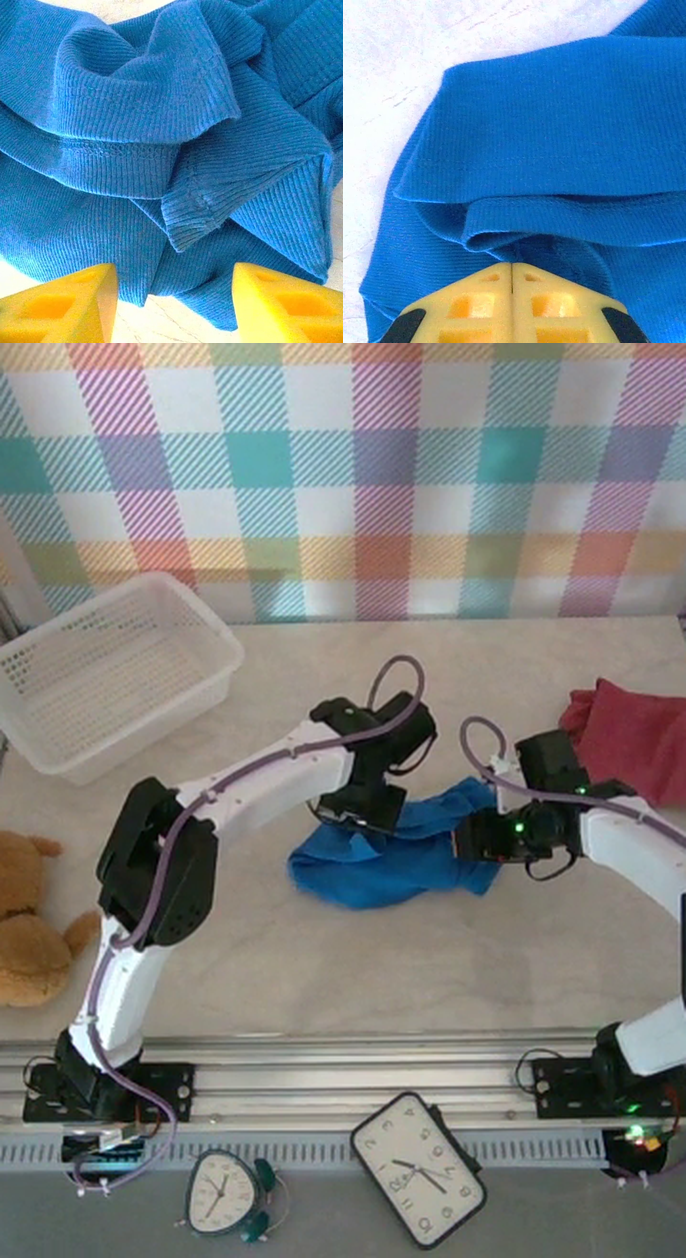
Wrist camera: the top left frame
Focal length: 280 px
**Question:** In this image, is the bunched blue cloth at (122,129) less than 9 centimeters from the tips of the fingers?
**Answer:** yes

